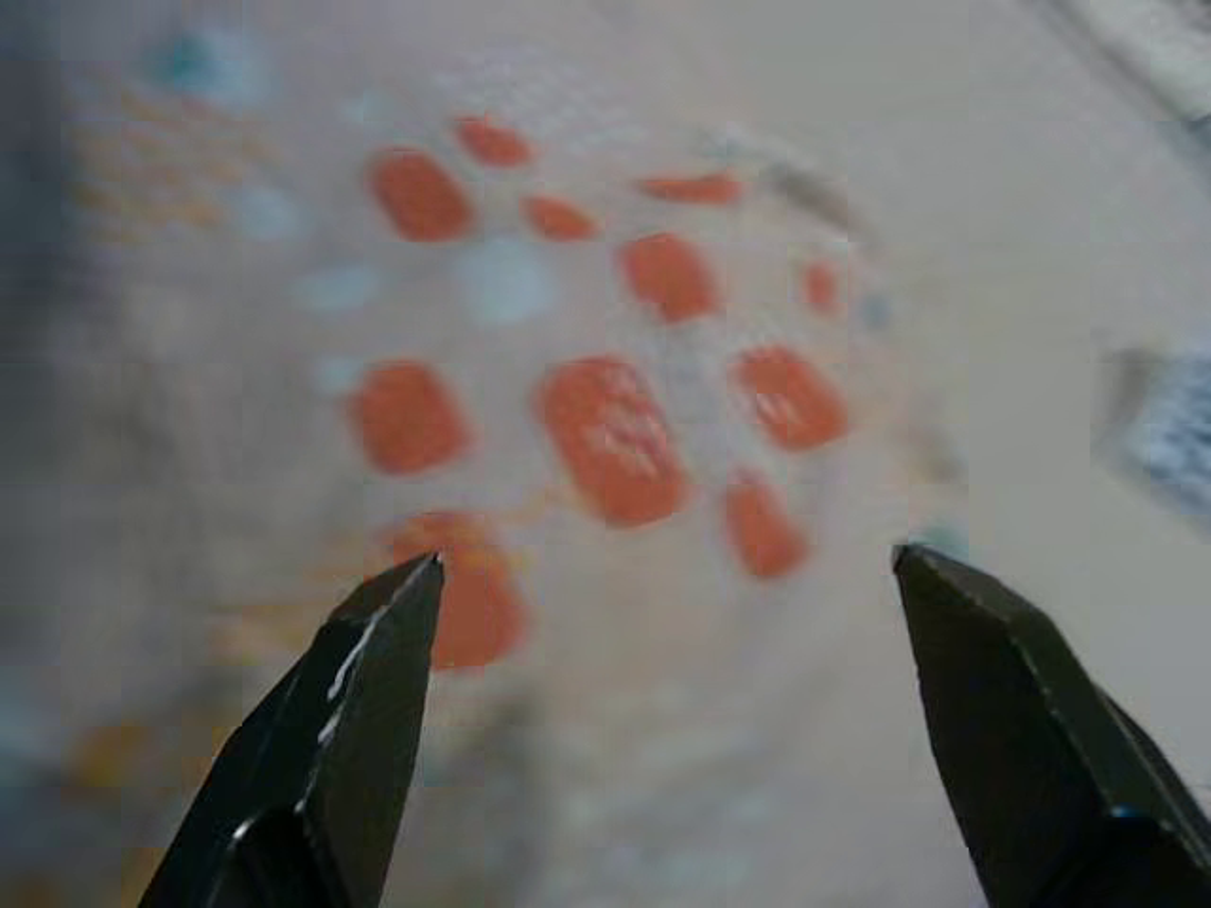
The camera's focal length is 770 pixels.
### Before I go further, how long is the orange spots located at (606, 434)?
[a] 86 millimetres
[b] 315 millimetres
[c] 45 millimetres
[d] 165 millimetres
c

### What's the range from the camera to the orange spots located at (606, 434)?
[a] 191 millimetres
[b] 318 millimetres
a

